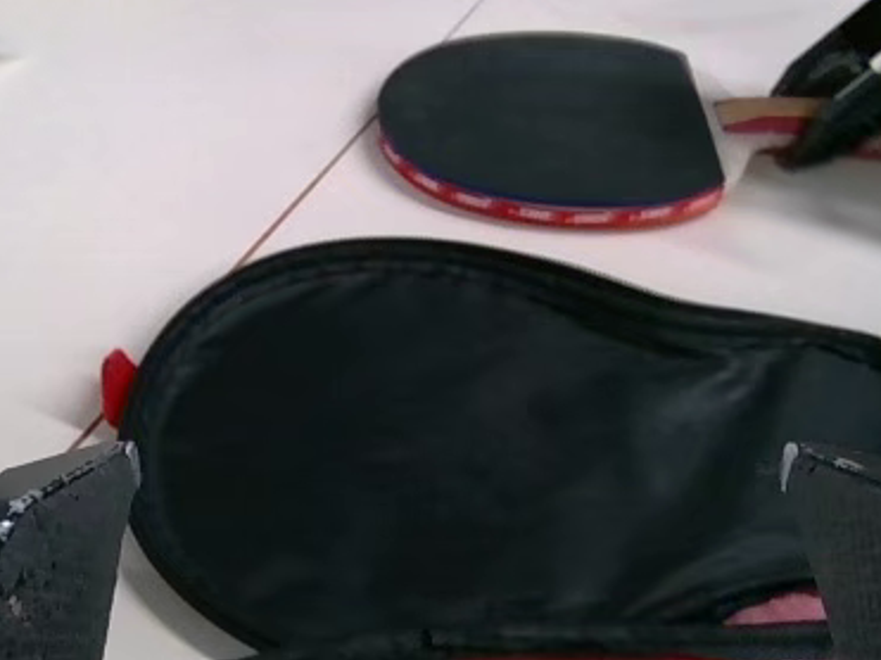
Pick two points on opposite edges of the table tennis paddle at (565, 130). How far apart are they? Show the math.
Real size ≈ 18.2 cm
Edges: (381, 130), (799, 130)
Size in pixels = 799 − 381 = 418 px
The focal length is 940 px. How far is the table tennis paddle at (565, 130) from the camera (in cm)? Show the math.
Depth = focal length × real size / size in pixels = 940 × 18.2 / 418 = 40.9 cm
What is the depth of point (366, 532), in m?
0.260
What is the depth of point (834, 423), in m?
0.292
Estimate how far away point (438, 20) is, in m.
0.493
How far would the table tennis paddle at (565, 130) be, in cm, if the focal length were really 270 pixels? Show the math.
Depth = focal length × real size / size in pixels = 270 × 18.2 / 418 = 11.8 cm
